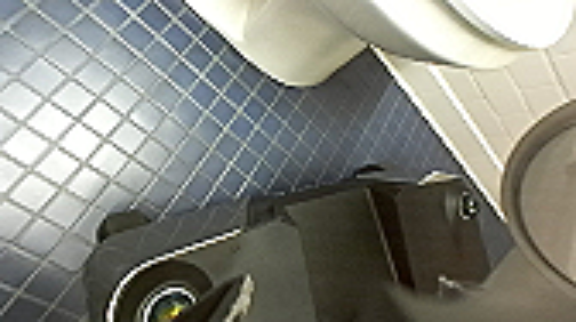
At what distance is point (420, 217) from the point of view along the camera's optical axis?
1.722 feet

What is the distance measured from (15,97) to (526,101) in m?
1.09

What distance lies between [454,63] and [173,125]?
485 millimetres

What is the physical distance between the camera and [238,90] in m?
0.67

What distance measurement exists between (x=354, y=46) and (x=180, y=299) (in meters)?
0.51

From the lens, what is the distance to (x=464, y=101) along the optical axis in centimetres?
87.7

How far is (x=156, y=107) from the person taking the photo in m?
0.58

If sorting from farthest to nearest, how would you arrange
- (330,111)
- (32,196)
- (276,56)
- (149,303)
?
(330,111) > (276,56) > (32,196) > (149,303)

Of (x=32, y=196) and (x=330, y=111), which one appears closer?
(x=32, y=196)

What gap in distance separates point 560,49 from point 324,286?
71.2cm

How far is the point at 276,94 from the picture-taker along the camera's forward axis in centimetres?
71.2

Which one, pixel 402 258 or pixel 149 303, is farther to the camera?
pixel 402 258

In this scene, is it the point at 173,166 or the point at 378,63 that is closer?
the point at 173,166

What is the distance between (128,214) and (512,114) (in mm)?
968

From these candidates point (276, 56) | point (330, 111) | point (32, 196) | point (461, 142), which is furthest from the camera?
point (461, 142)

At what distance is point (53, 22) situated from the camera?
51.4cm

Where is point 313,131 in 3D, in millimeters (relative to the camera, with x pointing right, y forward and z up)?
(74, 759, 94)

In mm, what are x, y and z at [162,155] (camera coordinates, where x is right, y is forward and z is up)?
(-231, 587, 27)

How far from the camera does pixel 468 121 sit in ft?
3.03

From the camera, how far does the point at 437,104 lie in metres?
0.93

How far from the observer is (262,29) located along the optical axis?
0.59 m

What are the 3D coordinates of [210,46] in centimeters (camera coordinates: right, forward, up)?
(-15.3, 64.2, 26.0)

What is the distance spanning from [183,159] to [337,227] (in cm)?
32.6
